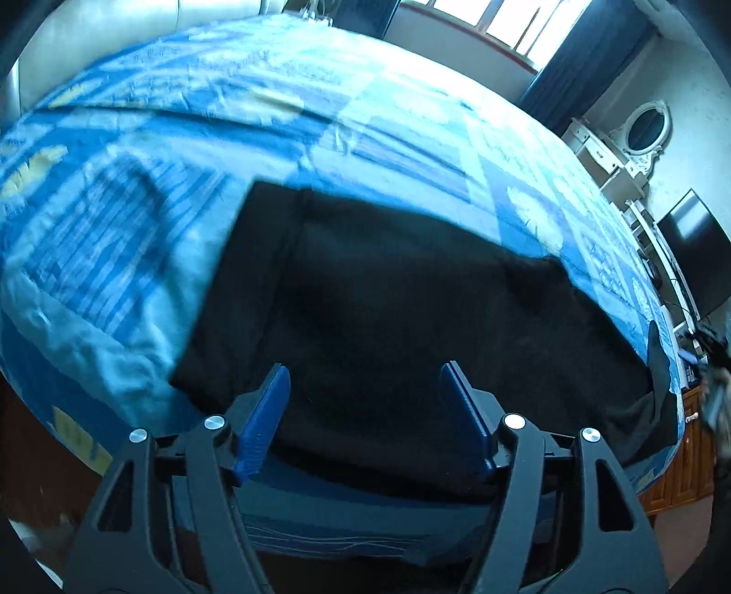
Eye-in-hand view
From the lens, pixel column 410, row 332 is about 15 centimeters away.
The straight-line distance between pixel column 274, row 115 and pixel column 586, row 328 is 44 centimeters.
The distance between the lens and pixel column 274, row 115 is 28 centimeters.
